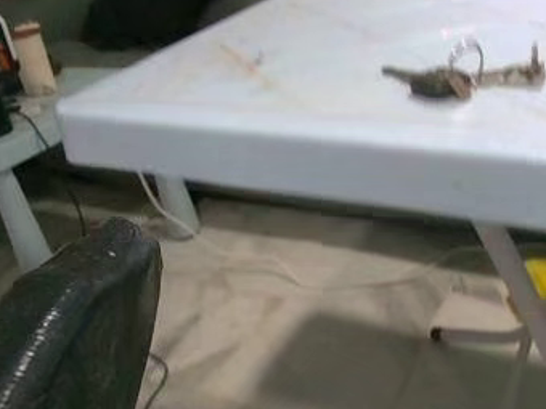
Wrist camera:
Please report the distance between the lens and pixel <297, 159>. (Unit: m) 0.377 metres
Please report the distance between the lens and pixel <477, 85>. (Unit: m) 0.387 metres
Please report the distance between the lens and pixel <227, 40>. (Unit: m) 0.566 metres
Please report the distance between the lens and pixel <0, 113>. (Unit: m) 1.231 metres
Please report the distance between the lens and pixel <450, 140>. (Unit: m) 0.332 metres
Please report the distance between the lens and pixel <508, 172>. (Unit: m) 0.315 metres
